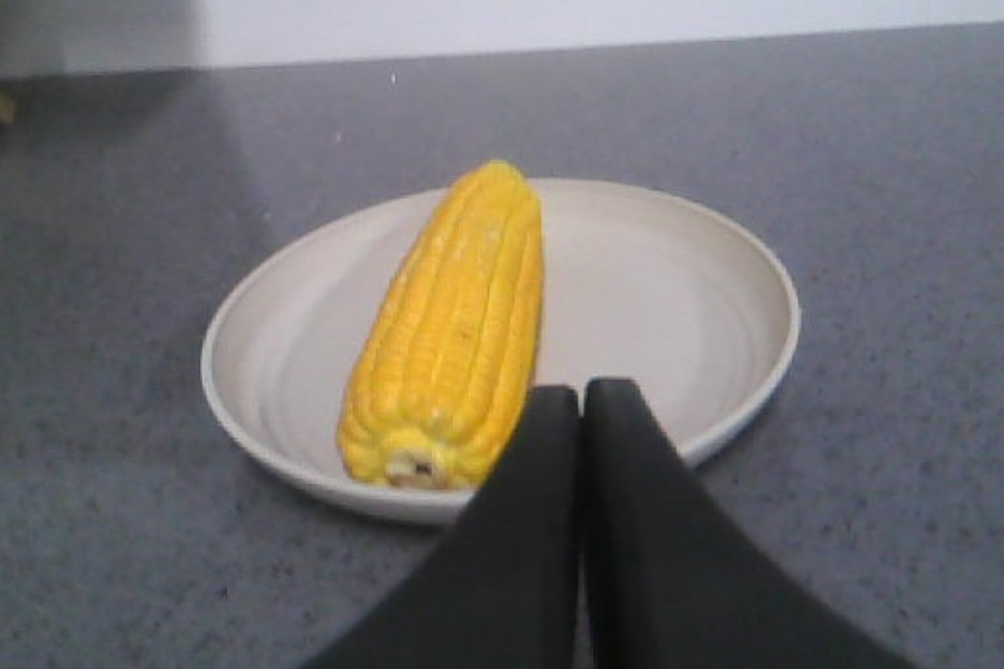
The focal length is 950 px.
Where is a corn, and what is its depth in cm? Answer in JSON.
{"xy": [438, 382], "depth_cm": 25.0}
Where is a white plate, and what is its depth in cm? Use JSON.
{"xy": [665, 295], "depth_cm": 36.6}
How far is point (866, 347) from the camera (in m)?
0.338
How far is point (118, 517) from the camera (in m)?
0.279
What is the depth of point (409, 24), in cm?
69.7
